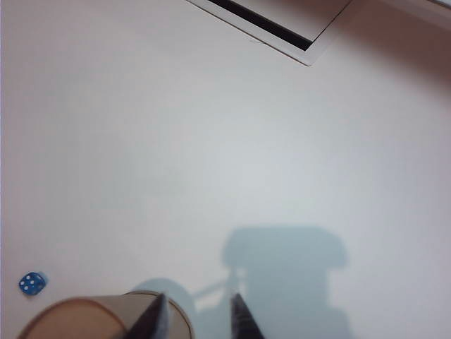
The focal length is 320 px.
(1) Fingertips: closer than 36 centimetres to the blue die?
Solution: yes
